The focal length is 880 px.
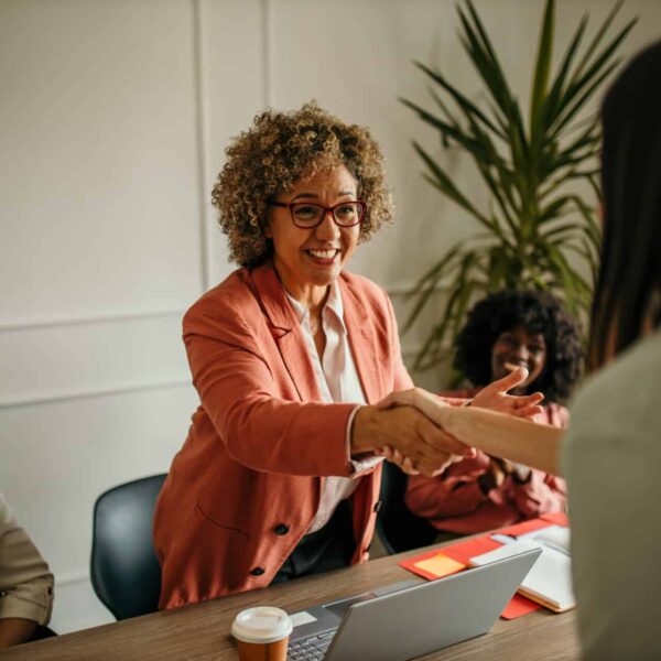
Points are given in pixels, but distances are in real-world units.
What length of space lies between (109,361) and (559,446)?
2.11 metres

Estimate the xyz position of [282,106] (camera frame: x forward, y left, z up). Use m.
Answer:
(3.20, 0.17, 0.82)

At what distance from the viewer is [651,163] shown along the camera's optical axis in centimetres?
71

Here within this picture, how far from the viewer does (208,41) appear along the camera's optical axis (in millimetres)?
3010

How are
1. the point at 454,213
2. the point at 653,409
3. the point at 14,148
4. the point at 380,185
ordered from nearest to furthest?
the point at 653,409, the point at 380,185, the point at 14,148, the point at 454,213

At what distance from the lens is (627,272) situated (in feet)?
2.44

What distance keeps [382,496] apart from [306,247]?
0.90 metres

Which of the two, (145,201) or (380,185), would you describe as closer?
(380,185)

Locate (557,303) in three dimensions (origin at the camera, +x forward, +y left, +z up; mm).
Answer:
(2803, -728, 86)

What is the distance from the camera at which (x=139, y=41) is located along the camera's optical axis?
289cm

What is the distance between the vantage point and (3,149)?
2.72 m

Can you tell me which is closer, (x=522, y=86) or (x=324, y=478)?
(x=324, y=478)

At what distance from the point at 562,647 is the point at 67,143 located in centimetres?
214

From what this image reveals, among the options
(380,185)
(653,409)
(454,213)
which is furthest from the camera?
(454,213)

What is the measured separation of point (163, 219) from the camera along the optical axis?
3.04 meters

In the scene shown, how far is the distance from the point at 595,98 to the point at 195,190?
5.91 ft

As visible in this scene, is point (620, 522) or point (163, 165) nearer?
point (620, 522)

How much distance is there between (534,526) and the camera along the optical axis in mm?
2076

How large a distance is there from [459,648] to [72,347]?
6.05 feet

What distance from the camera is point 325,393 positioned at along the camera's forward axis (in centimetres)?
187

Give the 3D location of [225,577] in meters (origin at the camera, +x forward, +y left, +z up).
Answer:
(1.80, 0.22, -0.51)

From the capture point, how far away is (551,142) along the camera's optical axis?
10.9 ft

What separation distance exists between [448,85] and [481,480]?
162cm
